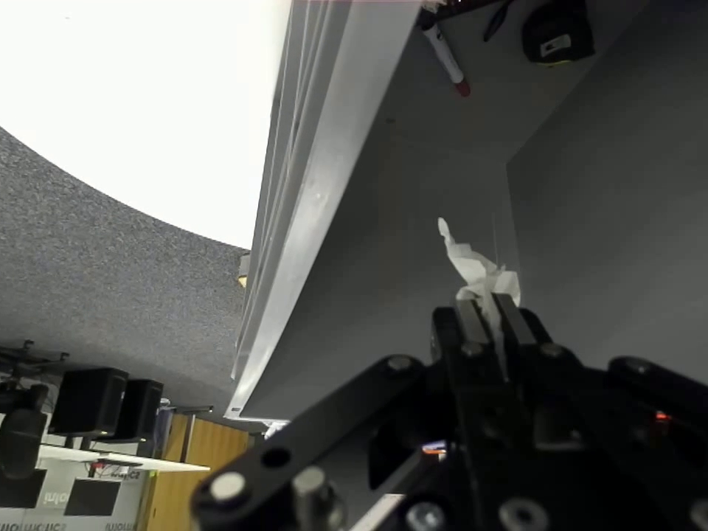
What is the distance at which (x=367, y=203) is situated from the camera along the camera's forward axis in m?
0.703

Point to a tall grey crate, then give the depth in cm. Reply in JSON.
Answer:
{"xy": [316, 192], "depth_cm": 17.1}

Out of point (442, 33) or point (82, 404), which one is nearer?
point (442, 33)

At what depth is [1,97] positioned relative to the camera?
28.83 inches

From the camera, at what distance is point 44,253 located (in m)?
2.775

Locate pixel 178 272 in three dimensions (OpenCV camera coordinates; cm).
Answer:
(-99.2, 4.0, 293.0)

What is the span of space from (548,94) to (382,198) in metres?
0.265

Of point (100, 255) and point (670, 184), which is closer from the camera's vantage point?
point (670, 184)

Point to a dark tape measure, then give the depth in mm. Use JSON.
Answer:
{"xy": [559, 33], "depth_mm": 552}

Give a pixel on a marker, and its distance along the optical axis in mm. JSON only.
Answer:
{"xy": [445, 54], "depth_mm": 611}

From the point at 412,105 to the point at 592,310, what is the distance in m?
0.361

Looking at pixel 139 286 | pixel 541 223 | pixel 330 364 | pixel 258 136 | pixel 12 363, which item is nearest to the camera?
pixel 330 364

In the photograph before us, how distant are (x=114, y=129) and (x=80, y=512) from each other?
18.102 ft

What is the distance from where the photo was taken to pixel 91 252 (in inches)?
107.94

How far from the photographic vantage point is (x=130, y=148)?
32.04 inches

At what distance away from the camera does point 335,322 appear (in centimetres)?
61.6

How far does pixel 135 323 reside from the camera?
367.9 cm

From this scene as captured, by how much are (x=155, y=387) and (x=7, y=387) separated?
4.150ft

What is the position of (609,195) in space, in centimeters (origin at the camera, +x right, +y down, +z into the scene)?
(29.2, -8.0, 56.1)

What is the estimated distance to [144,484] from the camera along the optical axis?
592.4 cm
